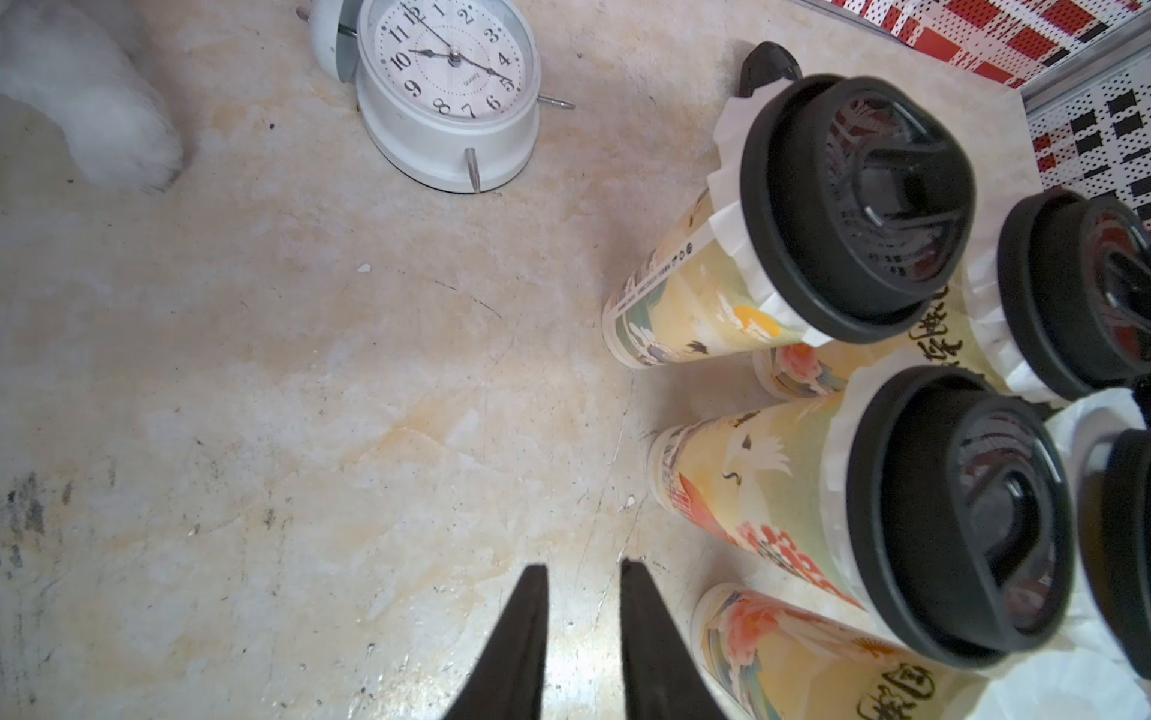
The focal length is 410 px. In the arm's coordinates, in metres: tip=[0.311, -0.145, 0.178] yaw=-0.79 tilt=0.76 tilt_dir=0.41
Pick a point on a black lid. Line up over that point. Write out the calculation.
Black lid: pixel (961, 528)
Where the gripper would land: (493, 504)
Offset right in the picture: about 0.098 m
Offset up in the picture: about 0.010 m (measured in the arm's xy plane; from this camera angle, the point appears below the landing spot)
Picture right, in the arm's axes = (cos(yaw), sin(yaw)) = (cos(-0.79), sin(-0.79)) = (0.704, -0.710)
Picture up, in the arm's axes = (-sin(yaw), cos(yaw)) = (0.710, 0.704)
Move = offset right * picture right + offset up * picture up = 0.098 * (0.704, -0.710) + 0.010 * (0.710, 0.704) = (0.076, -0.063) m
Goal = tip + move = (0.311, -0.145) + (0.076, -0.063) = (0.387, -0.208) m
Distance to move = sqrt(0.076^2 + (-0.063)^2) = 0.099 m
Lined up before moving (within 0.02 m)? 0.099 >= 0.02, so no
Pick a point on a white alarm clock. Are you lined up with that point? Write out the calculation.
White alarm clock: pixel (441, 61)
Where the gripper would land: (493, 504)
Offset right in the picture: about -0.048 m
Offset up in the picture: about 0.242 m
Picture right, in the arm's axes = (cos(yaw), sin(yaw)) = (cos(-0.79), sin(-0.79)) = (0.704, -0.710)
Picture up, in the arm's axes = (-sin(yaw), cos(yaw)) = (0.710, 0.704)
Move = offset right * picture right + offset up * picture up = -0.048 * (0.704, -0.710) + 0.242 * (0.710, 0.704) = (0.138, 0.204) m
Goal = tip + move = (0.311, -0.145) + (0.138, 0.204) = (0.449, 0.059) m
Distance to move = sqrt(0.138^2 + 0.204^2) = 0.246 m
Lined up (within 0.02 m)? 0.246 >= 0.02, so no
